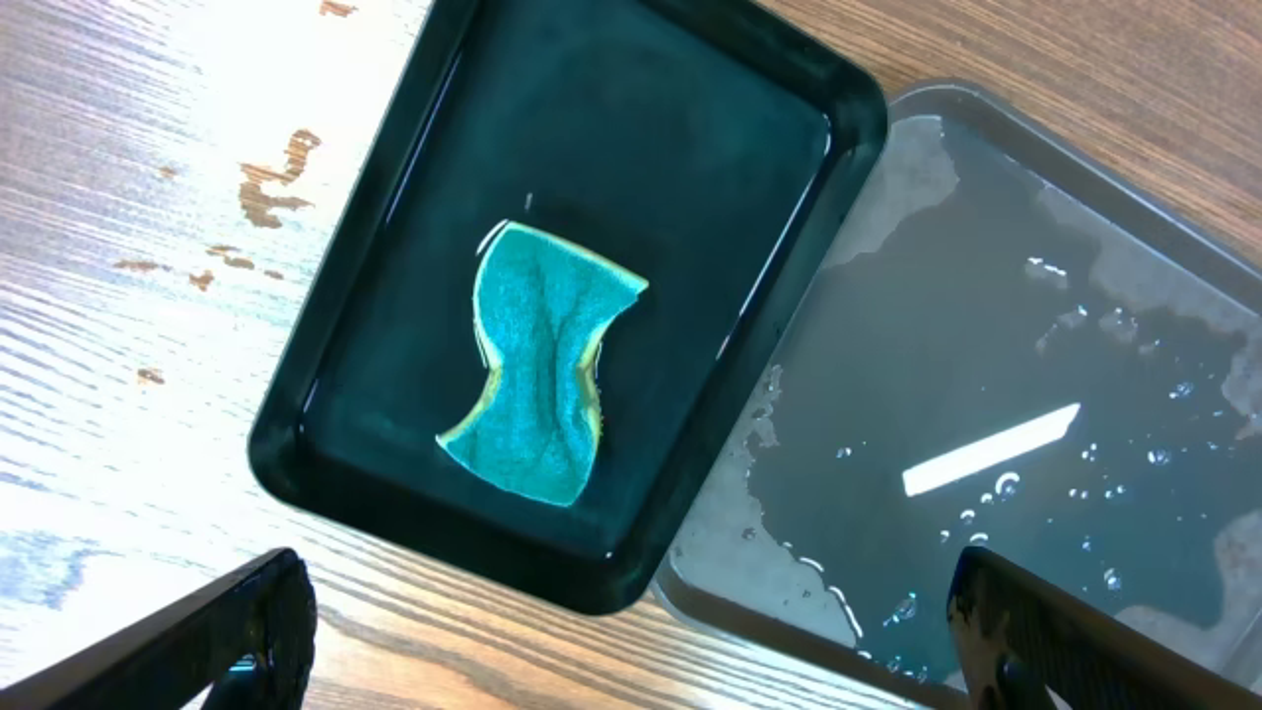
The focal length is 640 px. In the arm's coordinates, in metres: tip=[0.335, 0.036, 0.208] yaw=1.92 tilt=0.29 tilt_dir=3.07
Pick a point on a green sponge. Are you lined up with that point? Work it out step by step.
Green sponge: pixel (555, 292)
Spot straight below the gripper: (579, 353)
Offset right in the picture ≈ -0.010 m
Offset up in the picture ≈ 0.026 m
Picture right, in the arm's axes = (cos(yaw), sin(yaw)) = (cos(1.92), sin(1.92)) = (-0.342, 0.940)
Picture up, in the arm's axes = (-sin(yaw), cos(yaw)) = (-0.940, -0.342)
Move = offset right × picture right + offset up × picture up = -0.010 × (-0.342, 0.940) + 0.026 × (-0.940, -0.342) = (-0.021, -0.018) m
Target = tip + move = (0.335, 0.036) + (-0.021, -0.018) = (0.314, 0.018) m
Distance to move = √((-0.021)² + (-0.018)²) = 0.028 m
Lined up (within 0.02 m)? 0.028 ≥ 0.02, so no
